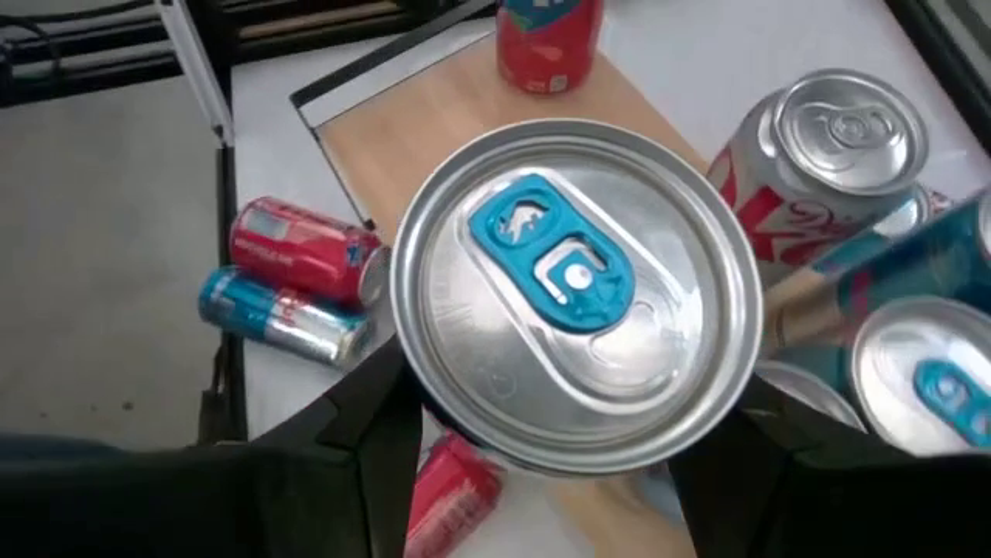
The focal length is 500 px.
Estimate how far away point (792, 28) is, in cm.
54.2
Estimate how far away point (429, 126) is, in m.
0.331
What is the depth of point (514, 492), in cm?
38.8
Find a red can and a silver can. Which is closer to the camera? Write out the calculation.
Red can: at (307, 253), depth ≈ 39.4 cm
Silver can: at (576, 281), depth ≈ 7.0 cm
Compare the depths: 7.0 < 39.4
Closer to the camera: silver can
